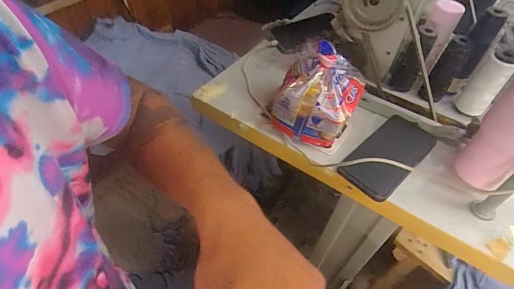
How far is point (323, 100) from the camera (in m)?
0.429
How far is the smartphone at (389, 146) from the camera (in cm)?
48.3
